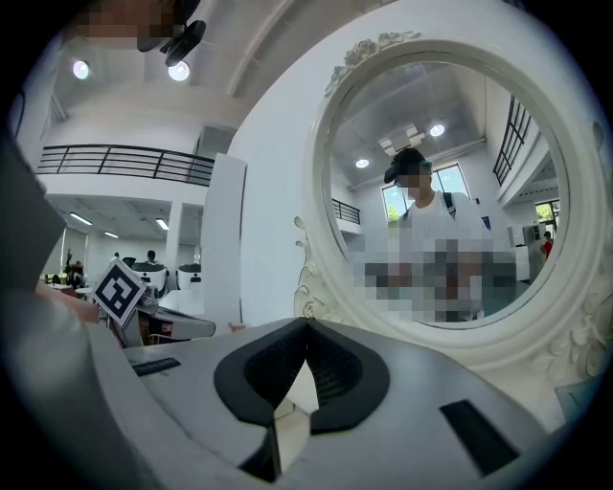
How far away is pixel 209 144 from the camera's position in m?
3.29

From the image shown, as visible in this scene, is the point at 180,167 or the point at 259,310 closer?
the point at 259,310

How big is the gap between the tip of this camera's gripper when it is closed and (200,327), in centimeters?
18.3

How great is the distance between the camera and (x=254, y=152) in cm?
94.1

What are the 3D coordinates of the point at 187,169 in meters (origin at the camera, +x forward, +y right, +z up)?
(2.702, -2.892, 1.806)

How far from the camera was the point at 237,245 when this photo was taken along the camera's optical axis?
958mm

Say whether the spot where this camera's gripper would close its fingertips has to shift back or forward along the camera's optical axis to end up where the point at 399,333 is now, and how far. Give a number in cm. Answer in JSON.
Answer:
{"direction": "forward", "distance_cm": 4.9}

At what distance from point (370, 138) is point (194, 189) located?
364.7 centimetres

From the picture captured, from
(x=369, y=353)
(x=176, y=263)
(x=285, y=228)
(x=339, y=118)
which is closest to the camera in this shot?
(x=369, y=353)

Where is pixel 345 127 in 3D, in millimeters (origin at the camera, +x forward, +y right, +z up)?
(320, 105, 313)

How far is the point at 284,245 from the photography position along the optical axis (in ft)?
1.58

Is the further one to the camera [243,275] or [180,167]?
[180,167]

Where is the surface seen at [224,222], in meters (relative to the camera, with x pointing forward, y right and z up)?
(0.918, -0.564, 0.149)

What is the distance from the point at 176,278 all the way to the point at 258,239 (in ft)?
7.44

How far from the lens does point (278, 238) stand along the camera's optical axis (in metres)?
0.53

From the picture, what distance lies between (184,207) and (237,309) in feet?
10.02

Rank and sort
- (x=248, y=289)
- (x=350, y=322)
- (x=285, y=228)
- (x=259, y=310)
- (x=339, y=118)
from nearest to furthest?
(x=350, y=322)
(x=339, y=118)
(x=285, y=228)
(x=259, y=310)
(x=248, y=289)

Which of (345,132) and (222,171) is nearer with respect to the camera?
(345,132)

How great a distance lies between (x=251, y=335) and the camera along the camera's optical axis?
7.9 centimetres

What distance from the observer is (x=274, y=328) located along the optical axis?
90mm

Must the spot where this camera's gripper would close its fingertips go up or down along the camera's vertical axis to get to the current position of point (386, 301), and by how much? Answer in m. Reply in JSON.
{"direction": "down", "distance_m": 0.038}

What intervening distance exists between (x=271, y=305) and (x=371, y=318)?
17.66 inches

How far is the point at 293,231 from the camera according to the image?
43.8 cm

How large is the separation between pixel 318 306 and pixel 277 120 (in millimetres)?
930

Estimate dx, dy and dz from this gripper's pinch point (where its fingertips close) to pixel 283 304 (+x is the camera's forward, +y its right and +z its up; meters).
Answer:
(0.364, -0.069, -0.155)

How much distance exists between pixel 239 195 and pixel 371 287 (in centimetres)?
108.7

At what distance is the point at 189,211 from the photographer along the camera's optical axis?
2910mm
